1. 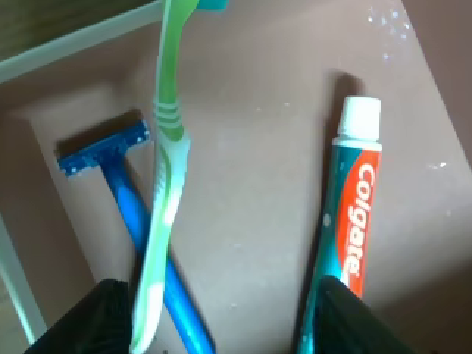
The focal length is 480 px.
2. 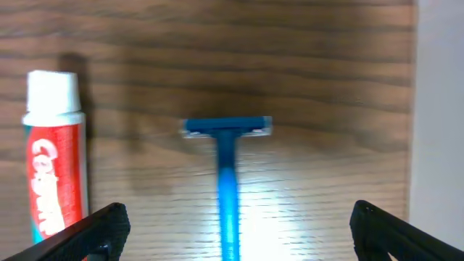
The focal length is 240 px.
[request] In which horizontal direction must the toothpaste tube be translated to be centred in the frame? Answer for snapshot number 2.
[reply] right
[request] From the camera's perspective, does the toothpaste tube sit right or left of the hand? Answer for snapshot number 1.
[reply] right
